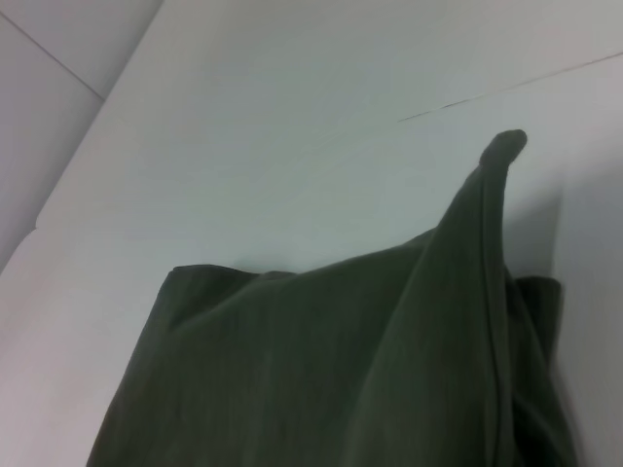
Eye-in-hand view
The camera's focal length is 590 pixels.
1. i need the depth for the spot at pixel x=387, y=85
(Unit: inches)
16.4 in
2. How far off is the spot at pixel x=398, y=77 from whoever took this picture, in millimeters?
413 mm
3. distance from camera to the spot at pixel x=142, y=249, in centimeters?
51.9 cm
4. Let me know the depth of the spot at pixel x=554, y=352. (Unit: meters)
0.230 m
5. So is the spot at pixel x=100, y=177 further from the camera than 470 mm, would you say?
Yes
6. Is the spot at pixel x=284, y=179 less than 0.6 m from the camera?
Yes
